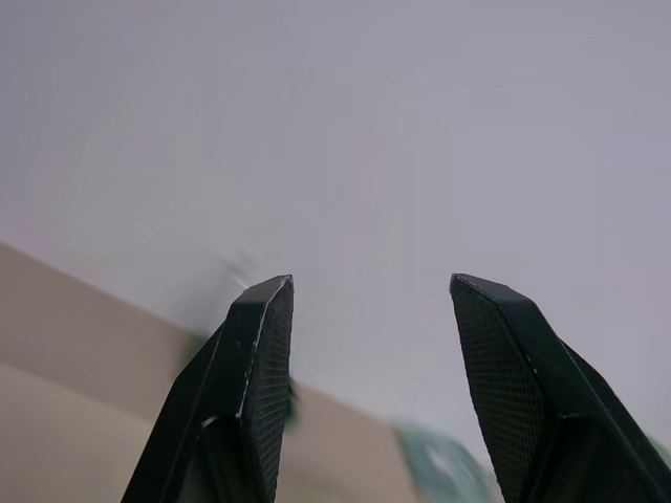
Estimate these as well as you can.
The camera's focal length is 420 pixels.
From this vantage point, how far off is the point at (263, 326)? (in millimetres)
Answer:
Maybe 72 millimetres.
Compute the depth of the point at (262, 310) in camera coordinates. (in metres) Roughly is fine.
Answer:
About 0.07 metres.
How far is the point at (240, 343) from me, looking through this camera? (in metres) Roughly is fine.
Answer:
The camera is 0.07 metres from the point at (240, 343).
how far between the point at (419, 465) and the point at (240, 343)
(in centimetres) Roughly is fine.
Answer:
They're about 62 centimetres apart.
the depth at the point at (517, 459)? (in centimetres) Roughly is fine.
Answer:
I'd estimate 7 centimetres.
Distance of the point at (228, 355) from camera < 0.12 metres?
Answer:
yes
